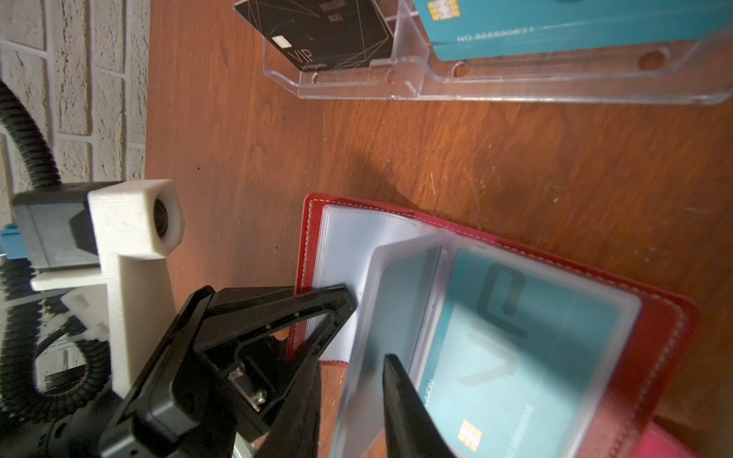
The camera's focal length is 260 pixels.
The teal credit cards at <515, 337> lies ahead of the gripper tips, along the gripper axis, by 1.1 centimeters.
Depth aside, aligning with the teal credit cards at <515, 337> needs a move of 6.8 centimeters right and 0.2 centimeters up.
